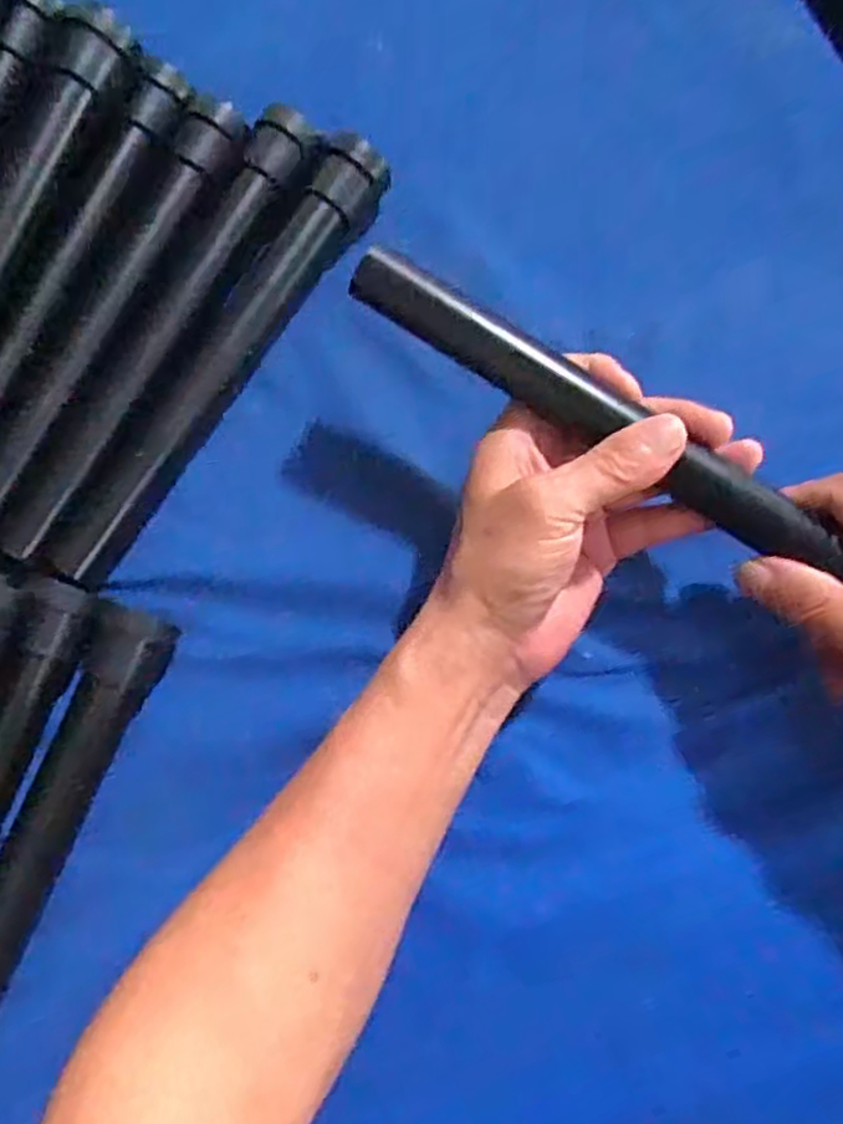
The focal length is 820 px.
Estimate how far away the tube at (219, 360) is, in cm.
39.0
